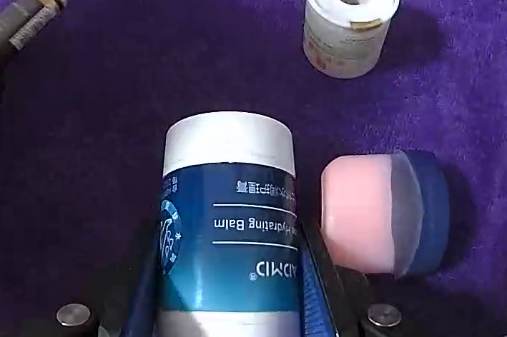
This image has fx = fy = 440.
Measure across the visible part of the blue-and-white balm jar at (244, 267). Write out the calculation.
Physical span ≈ 3.2 cm
Endpoints: (162, 267), (298, 267)
Span in pixels = 298 - 162 = 136 px
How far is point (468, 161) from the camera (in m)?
0.129
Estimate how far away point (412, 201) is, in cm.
10.8
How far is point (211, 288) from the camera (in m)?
0.092
